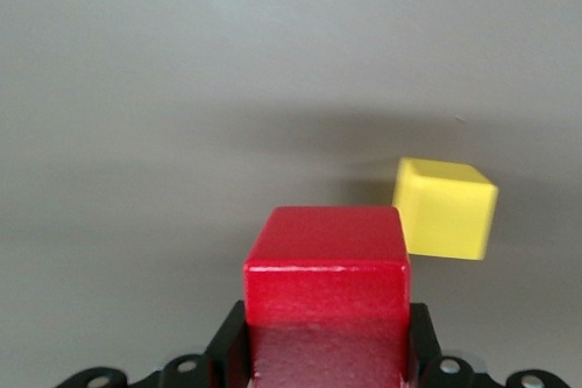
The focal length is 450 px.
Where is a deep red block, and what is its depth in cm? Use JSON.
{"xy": [326, 302], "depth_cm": 13.5}
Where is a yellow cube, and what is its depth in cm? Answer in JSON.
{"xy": [445, 210], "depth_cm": 26.8}
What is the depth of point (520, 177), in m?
0.32
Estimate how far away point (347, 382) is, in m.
0.14
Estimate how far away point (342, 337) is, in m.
0.14
